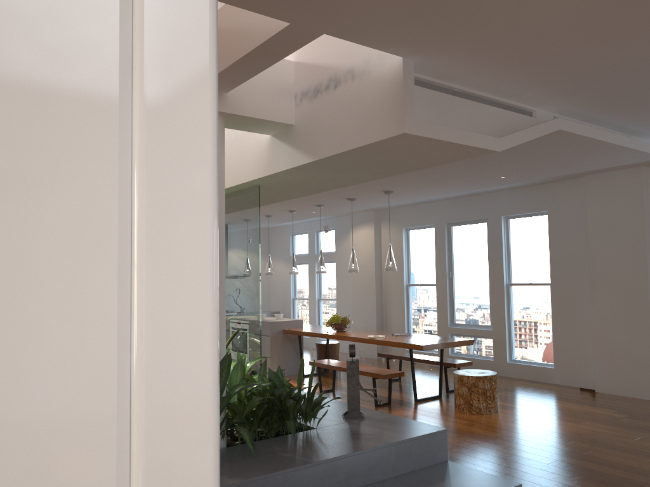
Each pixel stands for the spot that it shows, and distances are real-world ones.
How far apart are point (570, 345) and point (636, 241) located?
1.62 metres

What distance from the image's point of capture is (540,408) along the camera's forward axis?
6.13 metres

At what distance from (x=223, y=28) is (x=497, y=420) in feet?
14.7

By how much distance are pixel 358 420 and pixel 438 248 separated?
212 inches

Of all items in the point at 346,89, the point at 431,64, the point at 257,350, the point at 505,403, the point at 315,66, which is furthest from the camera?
the point at 505,403

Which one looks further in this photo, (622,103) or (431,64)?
(622,103)

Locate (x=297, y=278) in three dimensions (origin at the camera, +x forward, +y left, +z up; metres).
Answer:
(12.77, 0.63, -0.78)

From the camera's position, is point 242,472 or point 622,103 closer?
point 242,472

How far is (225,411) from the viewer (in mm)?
3720

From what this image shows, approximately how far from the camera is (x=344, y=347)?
11139mm

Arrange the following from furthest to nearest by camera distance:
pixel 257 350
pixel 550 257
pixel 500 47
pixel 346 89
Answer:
pixel 550 257
pixel 257 350
pixel 346 89
pixel 500 47

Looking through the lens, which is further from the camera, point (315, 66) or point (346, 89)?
point (315, 66)

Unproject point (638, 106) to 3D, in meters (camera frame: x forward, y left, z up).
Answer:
(4.24, -2.36, 1.04)

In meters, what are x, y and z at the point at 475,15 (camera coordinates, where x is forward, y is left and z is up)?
(2.73, -0.73, 1.11)

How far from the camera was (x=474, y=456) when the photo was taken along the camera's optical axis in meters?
4.52

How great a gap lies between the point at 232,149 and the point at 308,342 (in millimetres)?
7847

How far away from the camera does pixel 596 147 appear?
15.7ft

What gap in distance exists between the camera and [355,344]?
35.0 ft

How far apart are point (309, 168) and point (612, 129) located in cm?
274

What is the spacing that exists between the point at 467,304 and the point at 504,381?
4.73 feet

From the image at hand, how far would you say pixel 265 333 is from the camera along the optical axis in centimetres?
854

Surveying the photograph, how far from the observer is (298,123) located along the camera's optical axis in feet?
13.4

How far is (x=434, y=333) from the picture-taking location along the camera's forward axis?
937 centimetres
